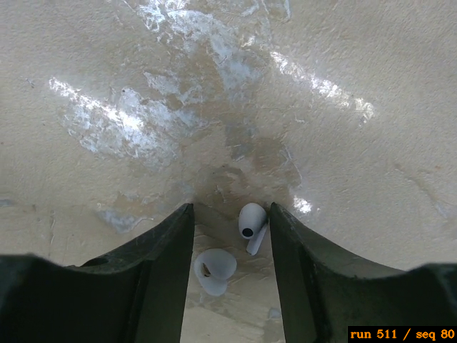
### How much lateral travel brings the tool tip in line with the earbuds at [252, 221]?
Right 1.1 cm

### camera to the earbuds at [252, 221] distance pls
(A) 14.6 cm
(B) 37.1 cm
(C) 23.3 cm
A

